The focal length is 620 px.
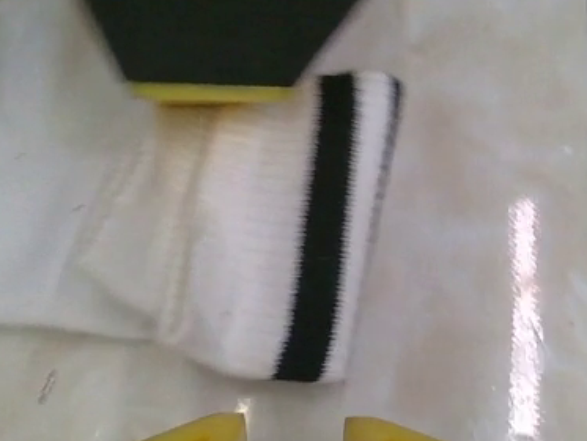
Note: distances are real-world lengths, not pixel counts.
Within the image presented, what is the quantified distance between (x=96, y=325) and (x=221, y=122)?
0.056 meters

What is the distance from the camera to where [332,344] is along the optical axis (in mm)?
128

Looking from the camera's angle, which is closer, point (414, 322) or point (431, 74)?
point (414, 322)

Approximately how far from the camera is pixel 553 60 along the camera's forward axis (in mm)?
174

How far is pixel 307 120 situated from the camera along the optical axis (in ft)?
0.469

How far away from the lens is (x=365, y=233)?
14.0cm

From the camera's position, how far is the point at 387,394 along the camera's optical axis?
0.458 feet

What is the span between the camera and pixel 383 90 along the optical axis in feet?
0.486

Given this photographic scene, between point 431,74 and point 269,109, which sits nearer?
point 269,109

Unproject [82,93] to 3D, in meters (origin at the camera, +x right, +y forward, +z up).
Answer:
(-0.058, 0.169, 0.035)

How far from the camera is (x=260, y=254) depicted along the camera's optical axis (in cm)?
13.5

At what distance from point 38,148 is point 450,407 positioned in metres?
0.122

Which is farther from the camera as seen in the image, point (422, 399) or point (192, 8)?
point (422, 399)

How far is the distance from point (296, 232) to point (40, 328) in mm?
65

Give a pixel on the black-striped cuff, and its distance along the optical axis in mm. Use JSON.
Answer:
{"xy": [324, 232], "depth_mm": 135}

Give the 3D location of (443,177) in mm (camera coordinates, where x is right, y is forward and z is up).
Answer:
(39, 160, 11)

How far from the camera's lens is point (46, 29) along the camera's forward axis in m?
0.177
